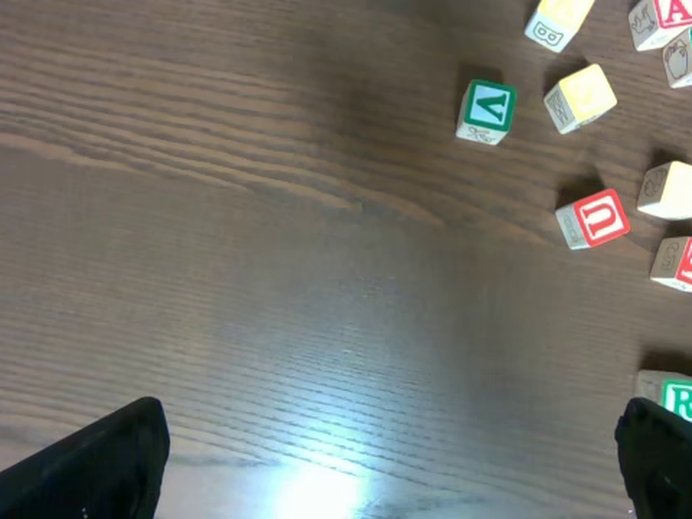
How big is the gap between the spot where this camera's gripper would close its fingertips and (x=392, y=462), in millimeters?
248

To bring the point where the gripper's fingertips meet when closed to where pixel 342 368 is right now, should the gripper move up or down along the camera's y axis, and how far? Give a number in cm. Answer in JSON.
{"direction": "down", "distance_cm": 4.0}

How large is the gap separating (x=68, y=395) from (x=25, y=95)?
210 millimetres

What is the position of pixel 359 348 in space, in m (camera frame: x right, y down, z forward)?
(0.010, 0.061, 0.322)

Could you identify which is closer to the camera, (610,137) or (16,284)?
(610,137)

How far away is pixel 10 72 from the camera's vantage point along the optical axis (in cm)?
34.6

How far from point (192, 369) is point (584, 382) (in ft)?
0.887

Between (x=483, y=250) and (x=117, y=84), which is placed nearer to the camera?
(x=483, y=250)

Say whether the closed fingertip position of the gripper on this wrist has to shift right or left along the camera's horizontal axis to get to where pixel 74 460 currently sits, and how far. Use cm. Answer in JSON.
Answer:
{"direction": "left", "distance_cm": 5.0}

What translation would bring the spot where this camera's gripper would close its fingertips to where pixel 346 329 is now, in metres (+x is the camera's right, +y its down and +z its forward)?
(-0.007, 0.014, 0.228)

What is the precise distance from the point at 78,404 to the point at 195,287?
0.367 ft

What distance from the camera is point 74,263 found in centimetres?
33.7

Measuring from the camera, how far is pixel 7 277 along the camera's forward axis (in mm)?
340

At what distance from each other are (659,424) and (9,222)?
393 millimetres

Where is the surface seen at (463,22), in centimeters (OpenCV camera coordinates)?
(8.4, -16.8, 32.5)

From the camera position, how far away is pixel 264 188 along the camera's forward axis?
0.330m

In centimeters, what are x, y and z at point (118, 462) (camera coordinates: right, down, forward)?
(-4.0, 3.6, 8.7)

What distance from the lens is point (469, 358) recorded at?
31.6 centimetres

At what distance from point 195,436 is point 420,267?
19.2cm

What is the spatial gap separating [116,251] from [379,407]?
21.0 cm

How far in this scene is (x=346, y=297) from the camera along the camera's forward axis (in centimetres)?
32.4

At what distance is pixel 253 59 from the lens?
335mm

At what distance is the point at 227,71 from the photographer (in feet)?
1.100

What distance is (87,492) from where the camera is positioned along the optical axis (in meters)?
0.080
